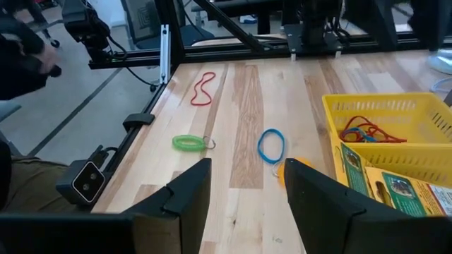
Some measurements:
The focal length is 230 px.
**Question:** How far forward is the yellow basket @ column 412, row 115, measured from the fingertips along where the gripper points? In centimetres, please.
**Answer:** 23.5cm

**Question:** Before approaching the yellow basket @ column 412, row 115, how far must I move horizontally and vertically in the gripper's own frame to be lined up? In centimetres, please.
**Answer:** 27.1cm right and 4.8cm down

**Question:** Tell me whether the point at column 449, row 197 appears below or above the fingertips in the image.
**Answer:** below

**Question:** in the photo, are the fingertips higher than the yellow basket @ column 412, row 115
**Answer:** no

